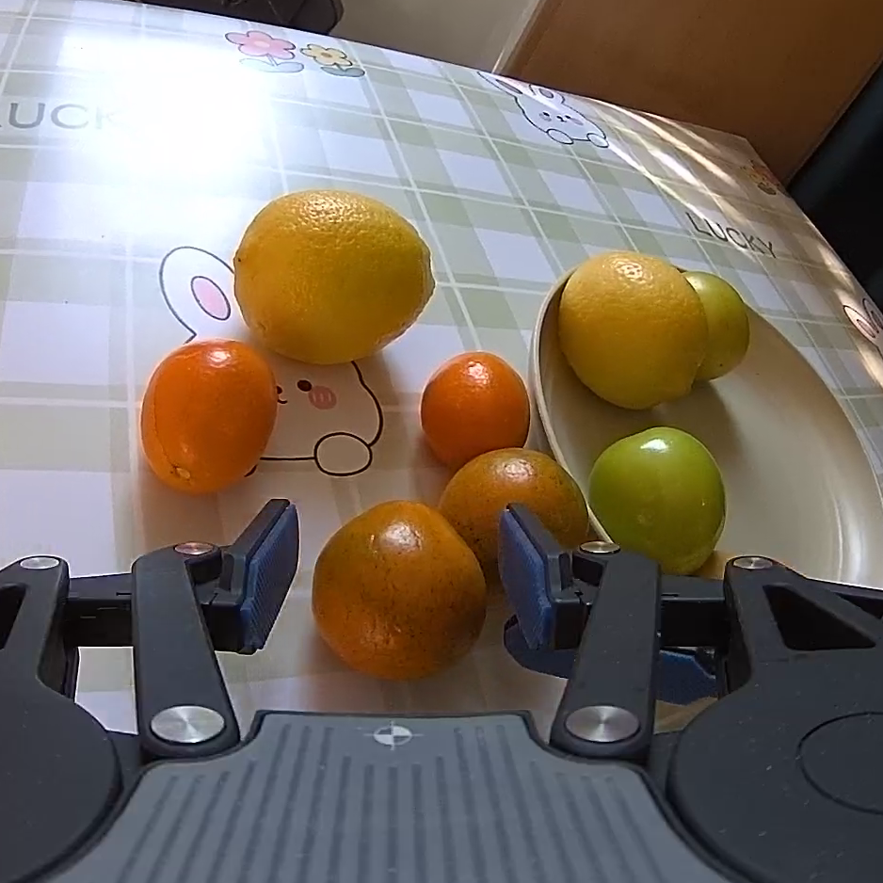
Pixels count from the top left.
I'm wondering whether the yellow lemon near (x=332, y=273) is less wide than 100 millimeters.
=> yes
What's the small orange near (x=212, y=396)'s width?
=> To fit around the small orange near (x=212, y=396), the fingers should spread 35 millimeters.
Can you tell how far the yellow lemon near (x=332, y=273) is from the camera?
=> The image puts the yellow lemon near (x=332, y=273) at a depth of 198 millimeters.
Need the closer of the plate and the green fruit near (x=656, y=494) to the camera.
=> Between the plate and the green fruit near (x=656, y=494), the one that comes first in depth is the green fruit.
Tell me the distance from the camera to the small orange near (x=212, y=396).
=> The range from the camera to the small orange near (x=212, y=396) is 170 millimeters.
